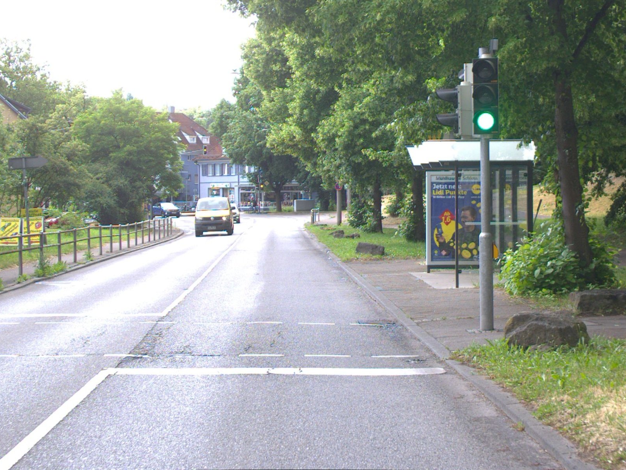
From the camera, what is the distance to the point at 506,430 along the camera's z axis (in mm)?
9500

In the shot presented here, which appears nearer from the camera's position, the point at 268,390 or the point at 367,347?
the point at 268,390

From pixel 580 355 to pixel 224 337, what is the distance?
5.17 m

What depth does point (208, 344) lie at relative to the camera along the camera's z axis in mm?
15643

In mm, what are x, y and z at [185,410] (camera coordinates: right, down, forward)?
(-1003, 1368, 10504)

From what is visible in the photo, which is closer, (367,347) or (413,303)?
(367,347)

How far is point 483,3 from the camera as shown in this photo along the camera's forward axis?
20.1 meters

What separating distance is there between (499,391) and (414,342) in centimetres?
476

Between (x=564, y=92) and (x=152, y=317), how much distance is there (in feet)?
23.3

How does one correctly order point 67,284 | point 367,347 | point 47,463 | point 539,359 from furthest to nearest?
point 67,284, point 367,347, point 539,359, point 47,463

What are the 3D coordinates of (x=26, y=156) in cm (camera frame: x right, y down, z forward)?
(-922, -251, 4299)

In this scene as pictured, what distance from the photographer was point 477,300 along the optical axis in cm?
2196

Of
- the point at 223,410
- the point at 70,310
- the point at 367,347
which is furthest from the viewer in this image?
the point at 70,310

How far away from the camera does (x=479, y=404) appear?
35.4ft

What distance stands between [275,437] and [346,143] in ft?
109

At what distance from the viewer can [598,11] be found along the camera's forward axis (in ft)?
72.5

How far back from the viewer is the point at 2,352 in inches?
582

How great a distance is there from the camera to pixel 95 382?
12221 mm

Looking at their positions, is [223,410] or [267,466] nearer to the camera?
[267,466]

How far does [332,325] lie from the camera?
18.3 meters

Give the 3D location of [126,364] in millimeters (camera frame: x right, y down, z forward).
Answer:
(-1901, 1307, 13644)

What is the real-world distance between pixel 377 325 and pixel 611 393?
8625mm

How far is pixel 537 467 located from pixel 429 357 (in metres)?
6.43
